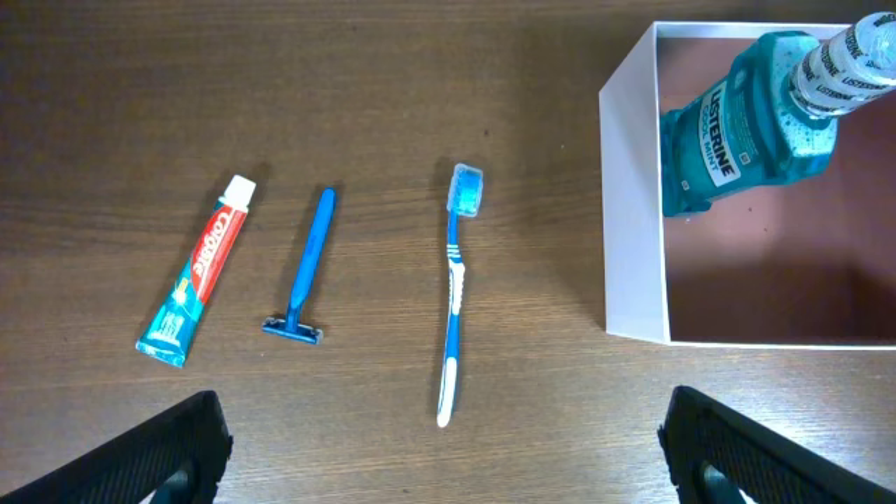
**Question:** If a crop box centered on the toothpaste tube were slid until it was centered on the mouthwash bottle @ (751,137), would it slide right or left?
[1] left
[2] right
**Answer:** 2

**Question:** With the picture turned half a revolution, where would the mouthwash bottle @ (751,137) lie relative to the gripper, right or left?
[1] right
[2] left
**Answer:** 2

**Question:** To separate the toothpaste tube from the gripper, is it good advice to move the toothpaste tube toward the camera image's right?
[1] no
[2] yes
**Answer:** 1

